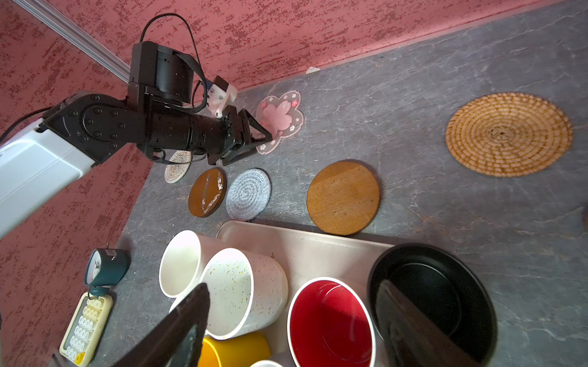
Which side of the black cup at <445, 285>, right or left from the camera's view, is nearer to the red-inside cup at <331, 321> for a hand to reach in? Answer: Left.
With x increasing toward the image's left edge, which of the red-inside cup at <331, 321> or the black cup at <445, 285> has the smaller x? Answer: The black cup.
